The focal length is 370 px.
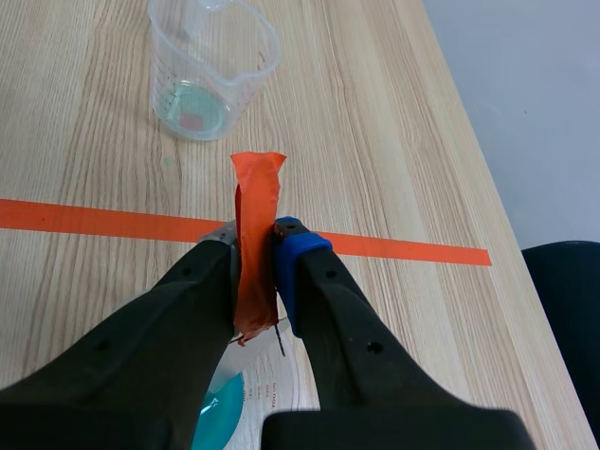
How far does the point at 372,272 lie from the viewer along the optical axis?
33.4 cm

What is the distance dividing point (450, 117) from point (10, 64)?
491 millimetres

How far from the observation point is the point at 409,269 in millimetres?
355

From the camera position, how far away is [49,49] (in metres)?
0.292

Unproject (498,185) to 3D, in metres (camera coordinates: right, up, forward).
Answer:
(0.525, 0.105, 0.970)

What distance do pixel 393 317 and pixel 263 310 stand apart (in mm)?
227

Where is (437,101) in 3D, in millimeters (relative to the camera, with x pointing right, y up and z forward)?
(194, 174, 517)

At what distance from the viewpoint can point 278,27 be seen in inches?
17.06

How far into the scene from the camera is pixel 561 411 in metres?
0.359

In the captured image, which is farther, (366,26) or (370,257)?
(366,26)

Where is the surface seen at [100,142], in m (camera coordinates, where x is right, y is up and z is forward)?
(-0.149, 0.062, 0.277)

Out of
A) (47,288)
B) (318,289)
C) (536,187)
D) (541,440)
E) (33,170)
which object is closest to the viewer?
(318,289)

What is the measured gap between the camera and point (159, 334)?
0.071m

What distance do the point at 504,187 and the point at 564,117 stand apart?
22.5cm

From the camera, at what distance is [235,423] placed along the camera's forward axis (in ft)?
0.698

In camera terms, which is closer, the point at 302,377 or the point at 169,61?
the point at 169,61

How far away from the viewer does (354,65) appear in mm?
466

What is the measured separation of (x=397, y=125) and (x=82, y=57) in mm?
332

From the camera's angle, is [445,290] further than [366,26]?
No

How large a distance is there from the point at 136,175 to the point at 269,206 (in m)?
0.195

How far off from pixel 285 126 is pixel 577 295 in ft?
1.269

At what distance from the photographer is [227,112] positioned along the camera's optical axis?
0.921 ft

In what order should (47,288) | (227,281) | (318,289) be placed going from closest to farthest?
(318,289), (227,281), (47,288)
